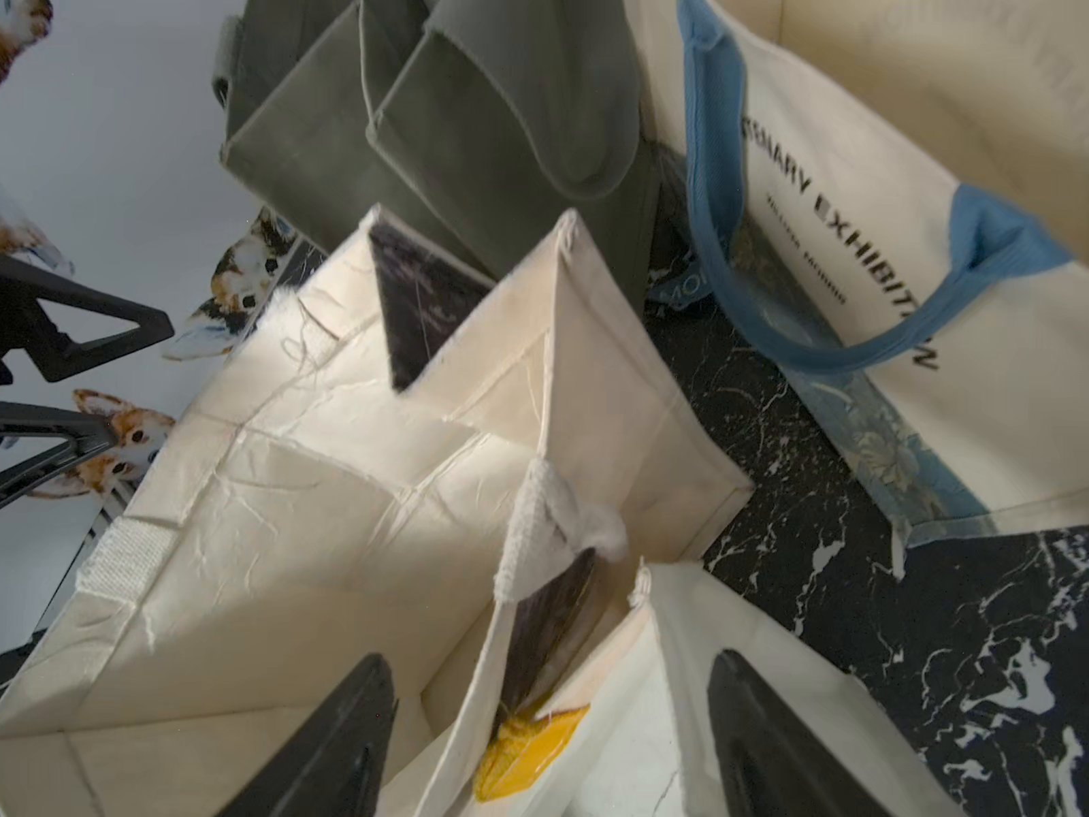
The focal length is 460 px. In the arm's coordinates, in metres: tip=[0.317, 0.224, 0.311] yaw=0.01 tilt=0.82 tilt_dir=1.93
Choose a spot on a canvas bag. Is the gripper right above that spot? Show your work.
Canvas bag: pixel (301, 546)
Where the gripper would land: (687, 593)
Error right in the image: about -0.214 m
Error up in the image: about 0.029 m
Image right, in the arm's axes = (cos(yaw), sin(yaw)) = (cos(0.01), sin(0.01)) = (1.000, 0.010)
Image up, in the arm's axes = (-sin(yaw), cos(yaw)) = (-0.010, 1.000)
Move = error right * image right + error up * image up = -0.214 * (1.000, 0.010) + 0.029 * (-0.010, 1.000) = (-0.214, 0.027) m
Goal = tip + move = (0.317, 0.224) + (-0.214, 0.027) = (0.103, 0.251) m
Length of the move = sqrt((-0.214)^2 + 0.027^2) = 0.216 m
Lined up (within 0.02 m)? 0.216 >= 0.02, so no
